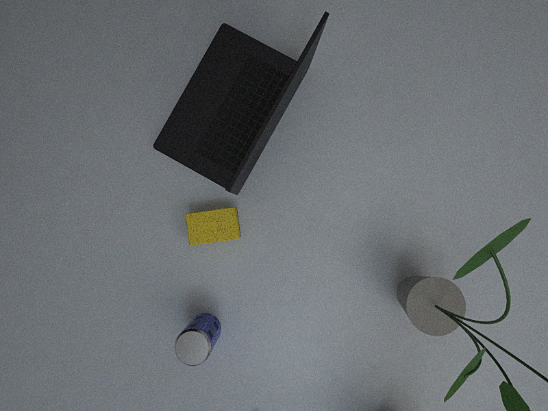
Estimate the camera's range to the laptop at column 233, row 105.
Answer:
73.5 cm.
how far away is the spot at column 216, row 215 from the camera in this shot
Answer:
69.9 cm.
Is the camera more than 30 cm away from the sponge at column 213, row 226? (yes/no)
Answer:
Yes.
